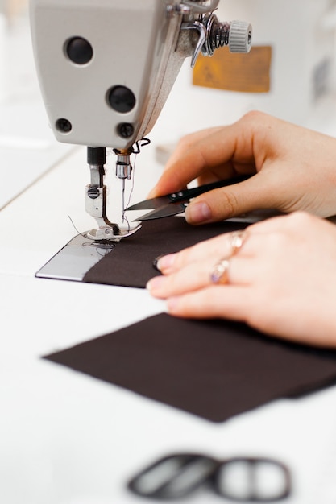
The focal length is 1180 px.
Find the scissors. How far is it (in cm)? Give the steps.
Position in the image: (180, 199)
Edges: (126, 210), (250, 175)
Size in the image = sqrt((250 - 126)^2 + (210 - 175)^2) = 129 px
Physical size ≈ 7.6 cm
Depth = focal length * physical size / size in the image = 1180 * 7.6 / 129 = 69.5 cm
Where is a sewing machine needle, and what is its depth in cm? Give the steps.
Position in the image: (123, 199)
Edges: (122, 179), (123, 221)
Size in the image = sqrt((123 - 122)^2 + (221 - 179)^2) = 42 px
Physical size ≈ 2.3 cm
Depth = focal length * physical size / size in the image = 1180 * 2.3 / 42 = 64.6 cm
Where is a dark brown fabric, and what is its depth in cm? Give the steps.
Position in the image: (149, 248)
Edges: (83, 280), (242, 224)
Size in the image = sqrt((242 - 83)^2 + (280 - 224)^2) = 169 px
Physical size ≈ 9.2 cm
Depth = focal length * physical size / size in the image = 1180 * 9.2 / 169 = 64.2 cm
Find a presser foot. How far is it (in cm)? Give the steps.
Position in the image: (109, 234)
Edges: (85, 236), (138, 230)
Size in the image = sqrt((138 - 85)^2 + (236 - 230)^2) = 53 px
Physical size ≈ 2.9 cm
Depth = focal length * physical size / size in the image = 1180 * 2.9 / 53 = 64.6 cm
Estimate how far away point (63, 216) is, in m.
0.710
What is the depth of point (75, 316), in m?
0.572
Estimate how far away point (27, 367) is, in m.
0.531
